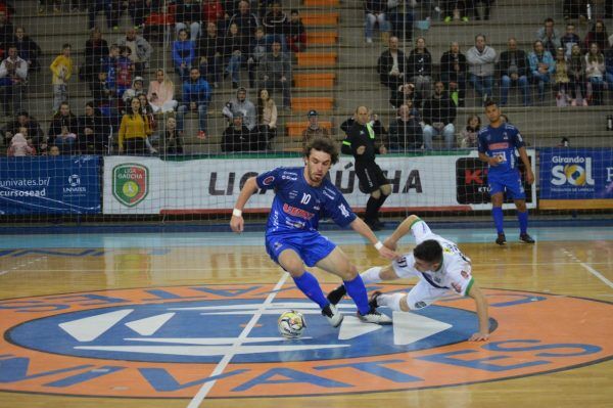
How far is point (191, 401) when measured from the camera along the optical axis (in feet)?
18.2

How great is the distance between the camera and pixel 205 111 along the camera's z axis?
20.5 meters

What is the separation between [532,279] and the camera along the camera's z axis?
425 inches

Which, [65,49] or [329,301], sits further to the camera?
[65,49]

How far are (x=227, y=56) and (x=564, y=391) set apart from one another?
16917mm

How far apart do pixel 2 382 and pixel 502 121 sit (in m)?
10.4

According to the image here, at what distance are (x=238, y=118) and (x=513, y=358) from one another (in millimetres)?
13217

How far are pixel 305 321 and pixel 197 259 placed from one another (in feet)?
18.2

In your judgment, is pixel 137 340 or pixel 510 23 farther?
pixel 510 23

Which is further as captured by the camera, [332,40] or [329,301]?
[332,40]

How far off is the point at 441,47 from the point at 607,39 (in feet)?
12.9

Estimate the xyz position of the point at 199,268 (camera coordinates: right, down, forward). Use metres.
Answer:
(-1.50, 0.90, 12.48)

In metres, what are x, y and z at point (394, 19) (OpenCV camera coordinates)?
(2.20, -4.58, 22.19)

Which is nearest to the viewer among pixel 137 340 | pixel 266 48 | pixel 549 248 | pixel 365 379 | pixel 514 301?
pixel 365 379

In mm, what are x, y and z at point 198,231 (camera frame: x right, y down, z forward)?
(-2194, 561, 18141)

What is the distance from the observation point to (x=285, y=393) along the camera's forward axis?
225 inches

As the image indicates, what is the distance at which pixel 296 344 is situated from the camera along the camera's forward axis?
23.8 ft

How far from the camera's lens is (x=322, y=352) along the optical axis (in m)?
6.94

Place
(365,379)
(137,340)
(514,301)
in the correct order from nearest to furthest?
(365,379)
(137,340)
(514,301)

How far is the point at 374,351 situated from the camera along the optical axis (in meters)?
6.94

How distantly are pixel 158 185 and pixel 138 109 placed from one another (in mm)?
1991

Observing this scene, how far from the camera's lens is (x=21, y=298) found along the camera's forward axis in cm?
997

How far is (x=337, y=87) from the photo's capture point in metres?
21.8
